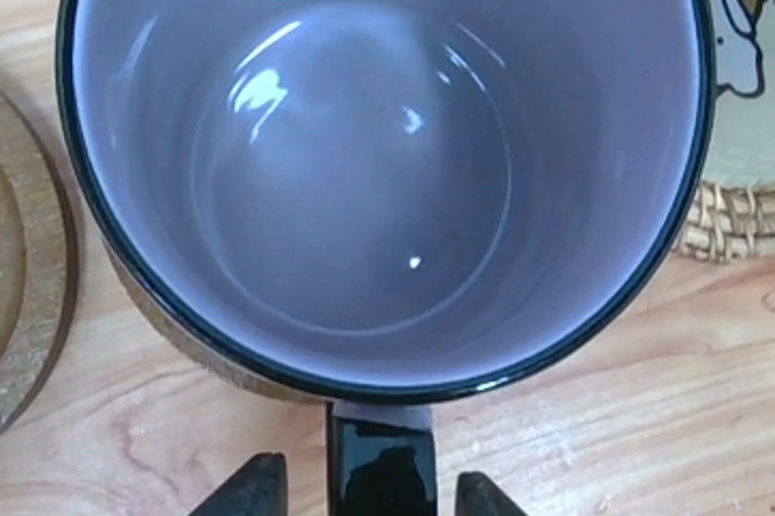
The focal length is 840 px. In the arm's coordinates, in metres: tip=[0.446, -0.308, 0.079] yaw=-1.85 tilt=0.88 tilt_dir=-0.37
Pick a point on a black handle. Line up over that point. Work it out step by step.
Black handle: pixel (381, 448)
Going straight down, the gripper lands at: (367, 484)
Offset right in the image ~ -0.001 m
Offset up in the image ~ 0.009 m
Image right, in the arm's axes = (cos(yaw), sin(yaw)) = (cos(-1.85), sin(-1.85)) = (-0.276, -0.961)
Image up, in the arm's axes = (-sin(yaw), cos(yaw)) = (0.961, -0.276)
Move = offset right * image right + offset up * image up = -0.001 * (-0.276, -0.961) + 0.009 * (0.961, -0.276) = (0.009, -0.002) m
New position = tip + move = (0.446, -0.308) + (0.009, -0.002) = (0.455, -0.310) m
Distance to move = sqrt(0.009**2 + (-0.002)**2) = 0.009 m
Lined up to begin with (within 0.02 m)? 0.009 < 0.02, so yes
